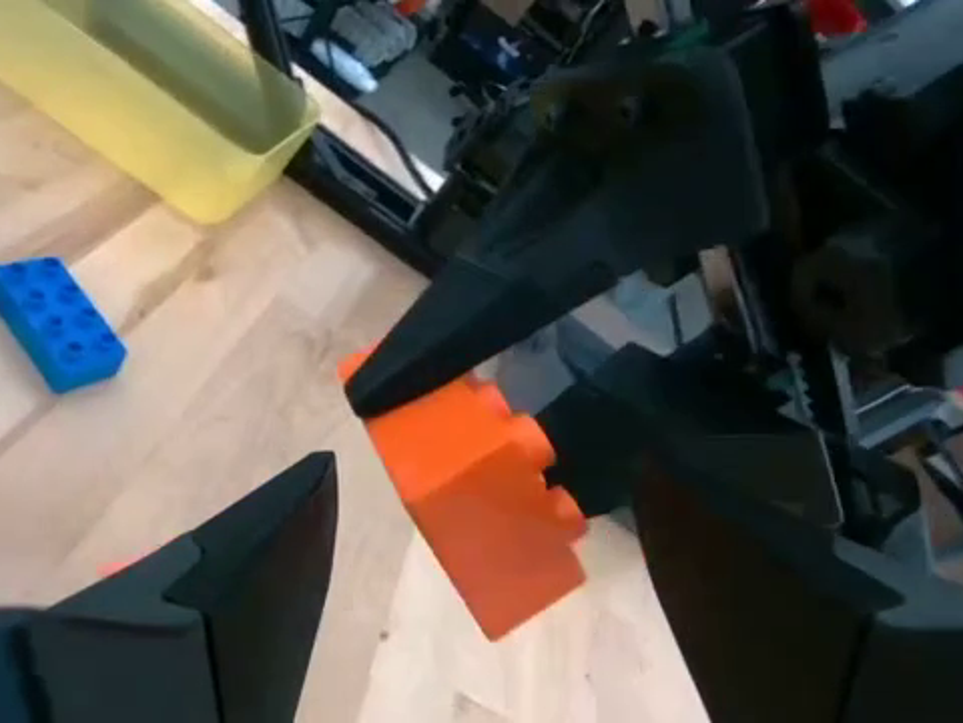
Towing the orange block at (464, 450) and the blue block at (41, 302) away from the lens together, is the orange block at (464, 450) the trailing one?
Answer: yes
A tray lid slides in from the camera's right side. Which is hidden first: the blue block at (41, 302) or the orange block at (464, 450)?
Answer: the orange block
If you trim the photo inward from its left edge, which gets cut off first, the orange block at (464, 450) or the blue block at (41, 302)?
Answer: the blue block
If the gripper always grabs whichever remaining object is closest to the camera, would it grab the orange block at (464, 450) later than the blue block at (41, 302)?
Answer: no
